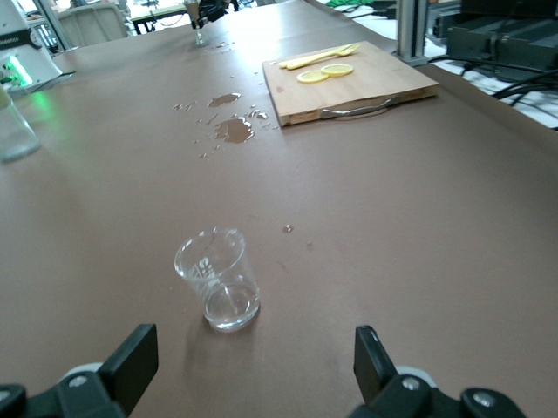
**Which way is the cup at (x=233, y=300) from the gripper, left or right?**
Left for the cup at (x=233, y=300).

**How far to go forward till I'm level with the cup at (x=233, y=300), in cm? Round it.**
9 cm forward.

